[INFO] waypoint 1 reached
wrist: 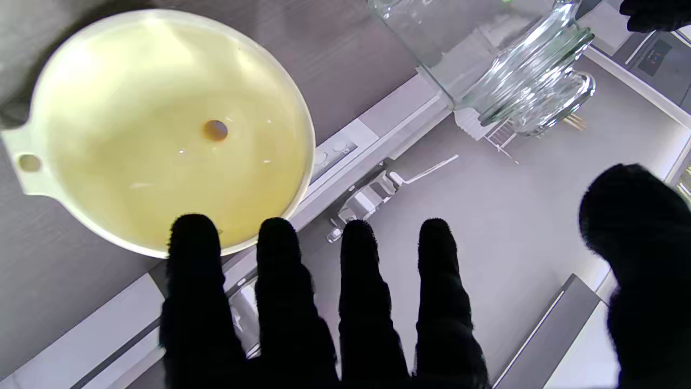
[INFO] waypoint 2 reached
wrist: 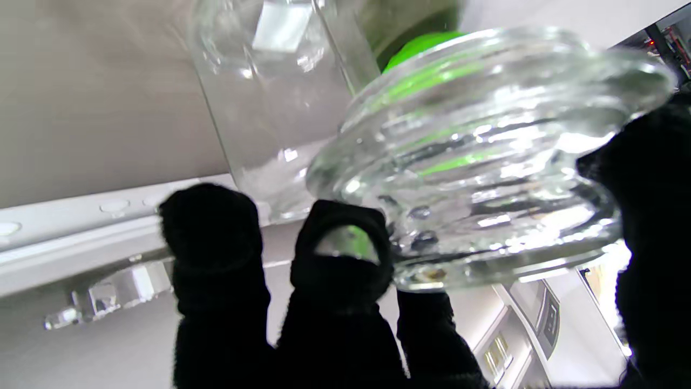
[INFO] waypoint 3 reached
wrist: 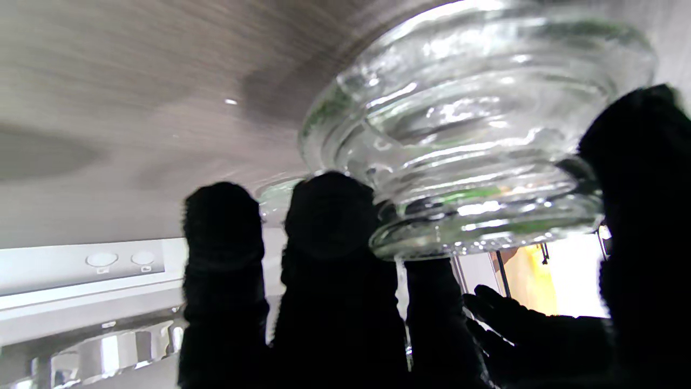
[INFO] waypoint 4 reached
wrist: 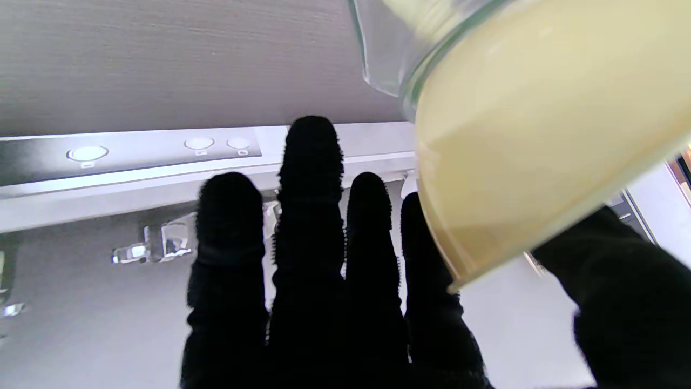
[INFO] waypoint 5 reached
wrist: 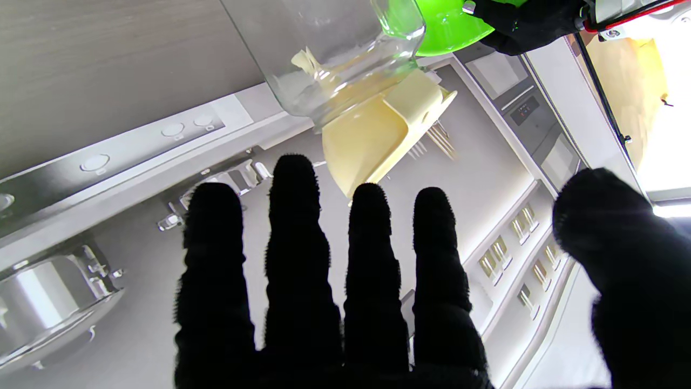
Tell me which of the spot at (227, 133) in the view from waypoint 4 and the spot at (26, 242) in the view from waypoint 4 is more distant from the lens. the spot at (227, 133) in the view from waypoint 4
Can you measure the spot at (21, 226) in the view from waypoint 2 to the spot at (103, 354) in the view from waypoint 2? 17.2 centimeters
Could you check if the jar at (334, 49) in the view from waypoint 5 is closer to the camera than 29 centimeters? yes
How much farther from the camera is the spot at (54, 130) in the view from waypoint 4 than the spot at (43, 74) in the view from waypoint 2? 9.5 centimeters
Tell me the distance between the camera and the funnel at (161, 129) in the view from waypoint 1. 18.0 centimeters
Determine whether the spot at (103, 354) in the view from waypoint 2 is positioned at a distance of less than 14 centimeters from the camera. no
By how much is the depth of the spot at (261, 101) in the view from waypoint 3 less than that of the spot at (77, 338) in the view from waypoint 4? 13.1 centimeters
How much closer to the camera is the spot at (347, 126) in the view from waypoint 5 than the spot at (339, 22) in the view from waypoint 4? 5.4 centimeters
